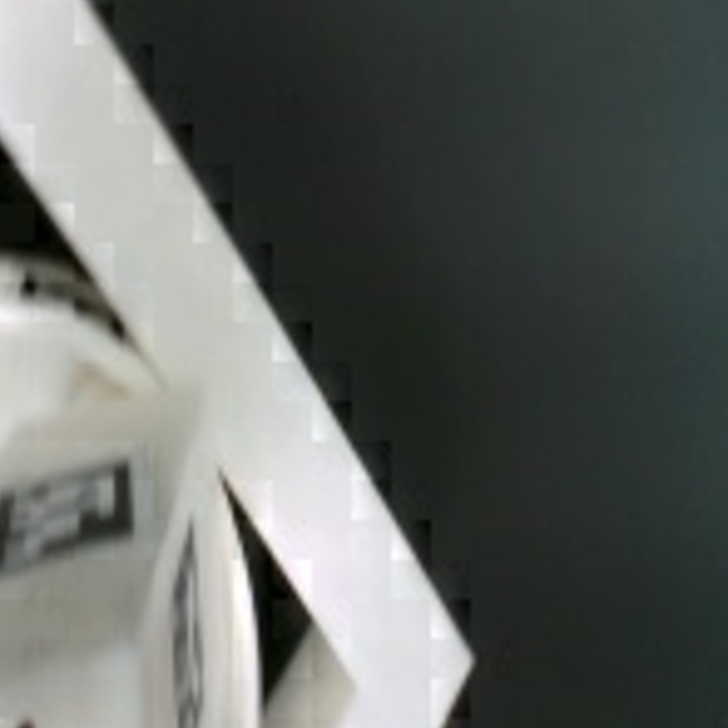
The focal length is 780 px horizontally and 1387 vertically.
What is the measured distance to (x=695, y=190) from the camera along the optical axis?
0.712 feet

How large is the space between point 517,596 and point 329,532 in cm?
7.3

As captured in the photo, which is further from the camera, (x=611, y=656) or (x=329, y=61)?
(x=611, y=656)

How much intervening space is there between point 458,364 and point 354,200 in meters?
0.037

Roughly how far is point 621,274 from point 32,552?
6.26 inches

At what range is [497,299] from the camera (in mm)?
202

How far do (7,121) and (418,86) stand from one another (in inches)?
3.70

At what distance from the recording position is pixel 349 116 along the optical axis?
0.185 metres

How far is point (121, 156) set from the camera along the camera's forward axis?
0.142 metres

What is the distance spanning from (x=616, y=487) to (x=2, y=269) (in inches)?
6.29

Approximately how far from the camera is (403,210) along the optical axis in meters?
0.192

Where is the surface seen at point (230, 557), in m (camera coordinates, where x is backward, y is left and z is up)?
(-0.158, 0.027, -0.022)

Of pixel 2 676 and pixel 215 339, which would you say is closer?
pixel 2 676

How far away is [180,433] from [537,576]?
0.117 meters

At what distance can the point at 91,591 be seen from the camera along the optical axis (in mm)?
98

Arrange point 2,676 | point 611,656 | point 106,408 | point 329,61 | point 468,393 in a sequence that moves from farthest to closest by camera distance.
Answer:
point 611,656 > point 468,393 > point 329,61 > point 106,408 > point 2,676

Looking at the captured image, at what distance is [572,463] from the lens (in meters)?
0.215

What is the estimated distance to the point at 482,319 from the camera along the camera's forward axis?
0.662 feet

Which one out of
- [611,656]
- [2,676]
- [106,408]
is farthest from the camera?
[611,656]

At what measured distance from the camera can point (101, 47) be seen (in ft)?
0.454

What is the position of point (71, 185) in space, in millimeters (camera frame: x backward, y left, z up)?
(-140, 53, 18)

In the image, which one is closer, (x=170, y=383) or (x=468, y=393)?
(x=170, y=383)

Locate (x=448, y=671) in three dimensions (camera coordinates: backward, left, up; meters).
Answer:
(-0.177, -0.019, -0.039)
